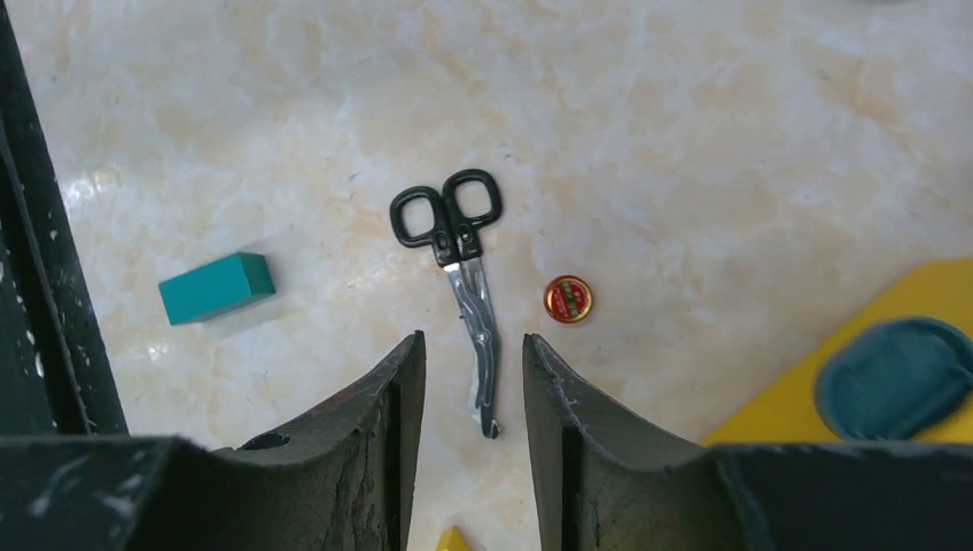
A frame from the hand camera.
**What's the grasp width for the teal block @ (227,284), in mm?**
Approximately 28 mm.

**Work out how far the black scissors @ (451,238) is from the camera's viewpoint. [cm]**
Depth: 27.3 cm.

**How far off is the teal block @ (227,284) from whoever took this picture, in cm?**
About 26.3 cm from the camera.

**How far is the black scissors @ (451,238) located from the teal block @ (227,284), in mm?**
Roughly 122 mm in a straight line.

